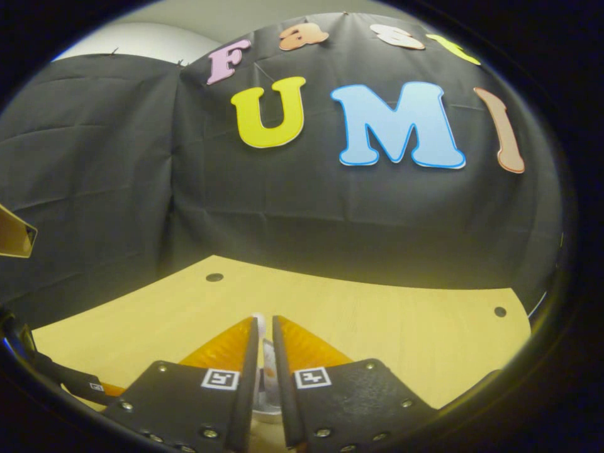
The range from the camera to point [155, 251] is 0.778 meters.
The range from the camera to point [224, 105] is 0.660 meters.
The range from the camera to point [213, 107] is 0.683 meters.
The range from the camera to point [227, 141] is 0.688 meters.
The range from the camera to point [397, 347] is 0.279 meters.
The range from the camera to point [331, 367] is 0.066 meters.
